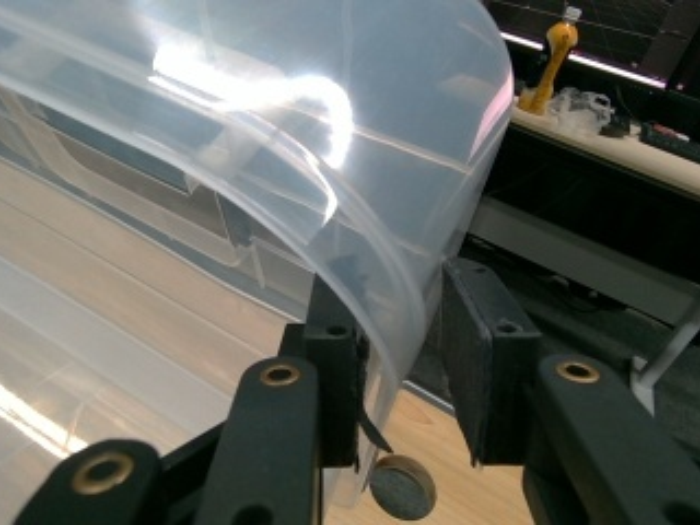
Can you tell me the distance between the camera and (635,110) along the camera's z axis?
1.254 meters

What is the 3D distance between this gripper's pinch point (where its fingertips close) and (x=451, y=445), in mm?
306

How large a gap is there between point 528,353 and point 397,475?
0.310m

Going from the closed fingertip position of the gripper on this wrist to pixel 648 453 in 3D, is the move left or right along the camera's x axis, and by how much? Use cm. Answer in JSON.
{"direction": "right", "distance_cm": 2.2}

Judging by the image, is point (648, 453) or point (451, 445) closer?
point (648, 453)

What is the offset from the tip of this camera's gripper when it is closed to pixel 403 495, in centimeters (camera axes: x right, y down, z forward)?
(2.6, 15.9, 22.3)

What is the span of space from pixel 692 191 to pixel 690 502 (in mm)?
1006

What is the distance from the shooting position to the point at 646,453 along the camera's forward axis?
53 mm

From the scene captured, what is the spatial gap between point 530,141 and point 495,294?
3.054 ft

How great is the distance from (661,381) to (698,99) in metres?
0.915

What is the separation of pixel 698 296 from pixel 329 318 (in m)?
1.634

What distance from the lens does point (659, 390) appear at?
4.998 feet

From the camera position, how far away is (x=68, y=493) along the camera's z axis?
0.051 metres

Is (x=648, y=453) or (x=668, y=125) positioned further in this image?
(x=668, y=125)

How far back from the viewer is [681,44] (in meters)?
1.150

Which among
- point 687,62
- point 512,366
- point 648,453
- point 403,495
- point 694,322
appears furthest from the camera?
point 694,322

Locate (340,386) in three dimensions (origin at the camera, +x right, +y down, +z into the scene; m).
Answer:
(-0.002, 0.020, 0.078)

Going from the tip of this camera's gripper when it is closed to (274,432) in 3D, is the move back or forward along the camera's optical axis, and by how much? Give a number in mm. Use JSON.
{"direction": "back", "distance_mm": 53}

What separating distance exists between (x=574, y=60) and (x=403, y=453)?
1237 mm

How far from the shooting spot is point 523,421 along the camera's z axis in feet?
0.248

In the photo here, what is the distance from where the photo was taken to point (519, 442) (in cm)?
7.8

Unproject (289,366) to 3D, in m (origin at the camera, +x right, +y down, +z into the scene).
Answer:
(-0.009, 0.016, 0.073)

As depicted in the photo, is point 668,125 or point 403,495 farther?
point 668,125

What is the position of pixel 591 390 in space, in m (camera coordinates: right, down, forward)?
(0.034, 0.018, 0.065)

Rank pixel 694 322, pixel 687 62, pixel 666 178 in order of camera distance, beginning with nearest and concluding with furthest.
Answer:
pixel 666 178
pixel 687 62
pixel 694 322

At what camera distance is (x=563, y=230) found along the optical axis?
4.852 ft

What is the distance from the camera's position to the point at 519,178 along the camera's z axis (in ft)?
5.486
